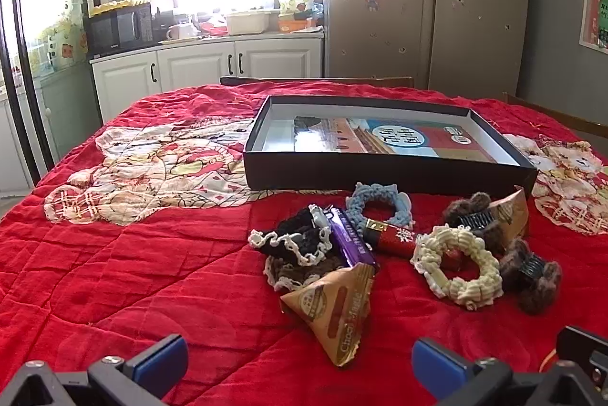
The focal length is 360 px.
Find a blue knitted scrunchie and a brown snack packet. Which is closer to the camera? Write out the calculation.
Blue knitted scrunchie: pixel (364, 194), depth ~ 31.0 cm
Brown snack packet: pixel (335, 304), depth ~ 19.8 cm
Comparison: 19.8 < 31.0
Answer: brown snack packet
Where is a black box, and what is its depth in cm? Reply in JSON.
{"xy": [274, 168], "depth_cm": 33.6}
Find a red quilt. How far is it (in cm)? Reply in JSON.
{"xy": [123, 252], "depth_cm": 27.7}
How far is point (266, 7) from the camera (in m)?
1.720
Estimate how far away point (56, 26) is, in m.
1.337
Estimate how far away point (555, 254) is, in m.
0.273
